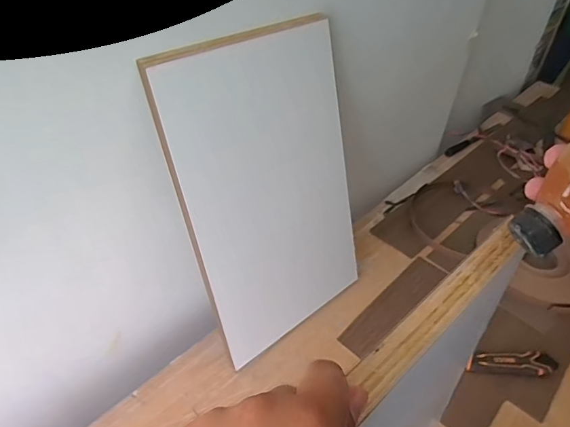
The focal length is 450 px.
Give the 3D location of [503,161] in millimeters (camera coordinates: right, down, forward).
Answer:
(633, -152, 1307)

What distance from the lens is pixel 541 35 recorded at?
5.438 ft

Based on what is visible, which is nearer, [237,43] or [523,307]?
[237,43]

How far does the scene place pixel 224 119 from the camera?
26.33 inches

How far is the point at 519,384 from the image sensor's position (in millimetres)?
809

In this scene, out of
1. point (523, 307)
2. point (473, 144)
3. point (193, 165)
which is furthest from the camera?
point (473, 144)

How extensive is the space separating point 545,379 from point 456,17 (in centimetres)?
92.0

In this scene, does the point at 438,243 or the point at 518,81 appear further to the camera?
the point at 518,81

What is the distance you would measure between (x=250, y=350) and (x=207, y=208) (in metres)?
0.289

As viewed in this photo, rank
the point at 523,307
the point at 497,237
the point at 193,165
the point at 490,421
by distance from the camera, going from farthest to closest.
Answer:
the point at 523,307 → the point at 490,421 → the point at 193,165 → the point at 497,237

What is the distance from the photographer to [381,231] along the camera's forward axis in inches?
43.20

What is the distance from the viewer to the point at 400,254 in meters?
1.046

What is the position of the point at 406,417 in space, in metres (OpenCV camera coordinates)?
(0.202, 0.341, 0.746)

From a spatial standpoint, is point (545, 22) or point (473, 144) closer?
point (473, 144)

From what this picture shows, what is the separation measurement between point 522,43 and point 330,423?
176.6 centimetres

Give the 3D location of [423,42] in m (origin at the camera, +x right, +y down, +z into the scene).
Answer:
(0.397, -0.492, 1.296)

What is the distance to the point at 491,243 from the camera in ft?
1.056

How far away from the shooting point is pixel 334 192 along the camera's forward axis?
856mm

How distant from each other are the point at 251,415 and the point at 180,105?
50.5 cm

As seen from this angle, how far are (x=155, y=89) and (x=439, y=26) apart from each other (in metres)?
0.968

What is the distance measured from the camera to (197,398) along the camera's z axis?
75.9 centimetres

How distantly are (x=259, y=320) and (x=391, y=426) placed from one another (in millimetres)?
282

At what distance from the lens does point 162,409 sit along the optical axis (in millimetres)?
738
